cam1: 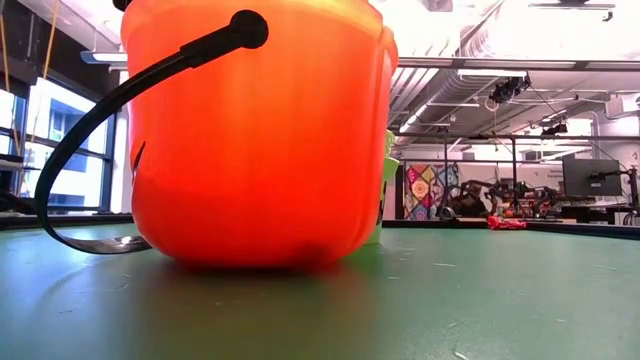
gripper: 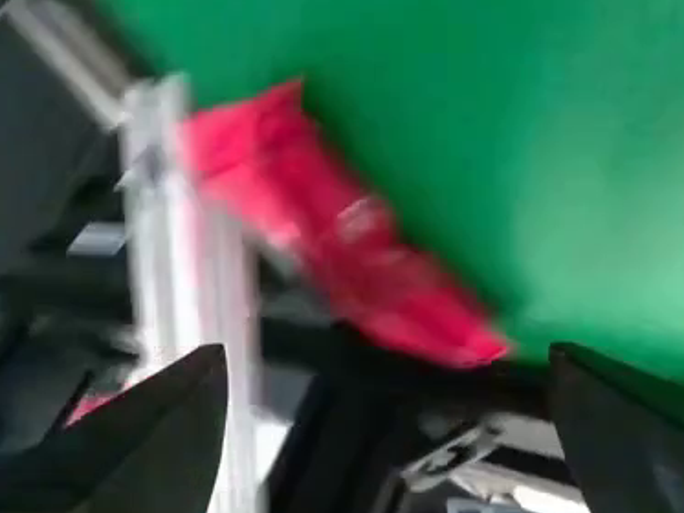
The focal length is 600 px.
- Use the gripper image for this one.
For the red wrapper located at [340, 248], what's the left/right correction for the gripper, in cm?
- 1.1 cm to the left
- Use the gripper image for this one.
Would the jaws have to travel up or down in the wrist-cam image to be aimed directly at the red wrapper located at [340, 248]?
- up
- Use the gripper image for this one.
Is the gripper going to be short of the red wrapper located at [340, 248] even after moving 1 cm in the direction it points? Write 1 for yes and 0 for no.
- 1
